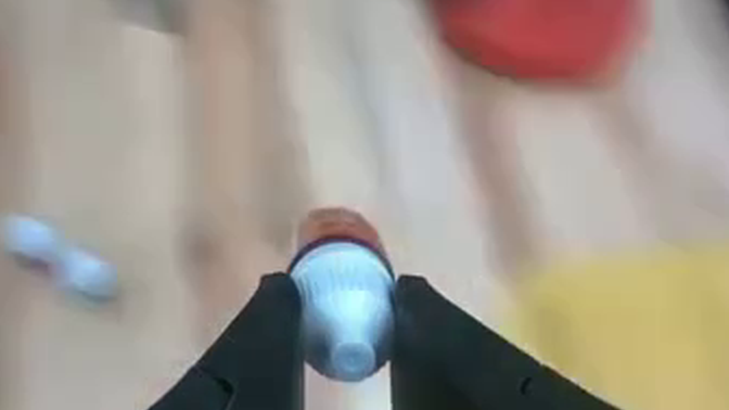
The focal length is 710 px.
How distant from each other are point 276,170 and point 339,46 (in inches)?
4.08

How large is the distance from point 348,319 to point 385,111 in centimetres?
35.8

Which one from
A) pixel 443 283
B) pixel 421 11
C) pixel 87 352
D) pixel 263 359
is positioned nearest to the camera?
pixel 263 359

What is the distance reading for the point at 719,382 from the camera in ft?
1.346

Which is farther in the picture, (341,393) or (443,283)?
(443,283)

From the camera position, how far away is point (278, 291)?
9.8 centimetres

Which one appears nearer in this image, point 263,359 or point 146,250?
point 263,359

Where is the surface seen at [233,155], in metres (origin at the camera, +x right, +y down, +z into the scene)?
(-0.080, -0.030, 0.415)

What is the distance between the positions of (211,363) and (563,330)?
0.357 m

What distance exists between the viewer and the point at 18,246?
332 mm

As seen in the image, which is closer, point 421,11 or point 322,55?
point 322,55

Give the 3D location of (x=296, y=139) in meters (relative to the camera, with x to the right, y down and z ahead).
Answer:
(-0.043, -0.040, 0.427)

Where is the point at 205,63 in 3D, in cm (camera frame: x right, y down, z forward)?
(-10.3, -9.0, 43.9)

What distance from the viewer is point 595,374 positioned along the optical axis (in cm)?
39.9

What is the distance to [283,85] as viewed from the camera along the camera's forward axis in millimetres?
443

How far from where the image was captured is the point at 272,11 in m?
0.468

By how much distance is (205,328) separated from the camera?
1.206 feet

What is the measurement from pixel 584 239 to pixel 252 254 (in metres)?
0.196

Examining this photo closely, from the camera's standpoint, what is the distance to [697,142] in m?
0.482

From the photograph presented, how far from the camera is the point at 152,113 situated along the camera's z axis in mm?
416

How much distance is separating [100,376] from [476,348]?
0.310m

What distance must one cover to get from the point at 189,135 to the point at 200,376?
360 mm

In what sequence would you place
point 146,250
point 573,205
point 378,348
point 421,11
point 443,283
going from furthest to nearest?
point 421,11 → point 573,205 → point 443,283 → point 146,250 → point 378,348
